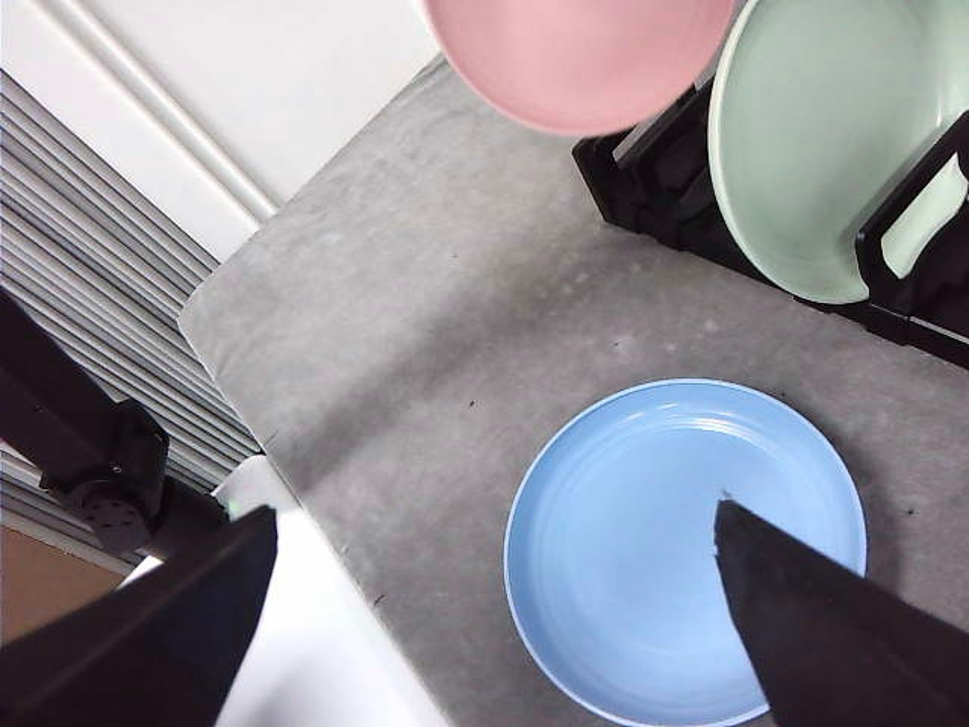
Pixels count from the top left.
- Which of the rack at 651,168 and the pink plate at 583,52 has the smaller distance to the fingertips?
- the pink plate
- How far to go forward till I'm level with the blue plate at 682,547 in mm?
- approximately 220 millimetres
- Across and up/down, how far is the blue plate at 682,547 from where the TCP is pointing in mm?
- right 105 millimetres, down 167 millimetres
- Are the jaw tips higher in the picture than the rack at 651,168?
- no
